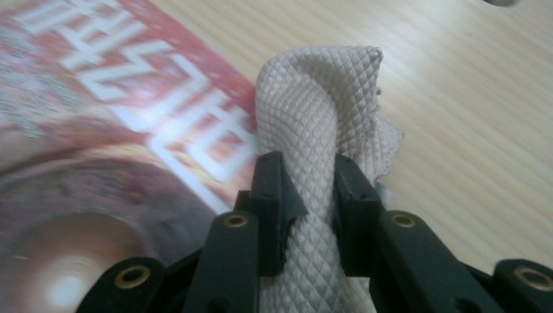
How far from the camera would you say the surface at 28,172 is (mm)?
100 mm.
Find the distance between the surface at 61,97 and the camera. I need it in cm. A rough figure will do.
11 cm.
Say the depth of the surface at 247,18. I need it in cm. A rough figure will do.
16 cm.
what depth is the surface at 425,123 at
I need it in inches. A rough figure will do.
6 in.
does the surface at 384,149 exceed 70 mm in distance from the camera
Yes.
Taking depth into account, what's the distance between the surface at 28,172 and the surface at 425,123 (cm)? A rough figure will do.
18 cm.
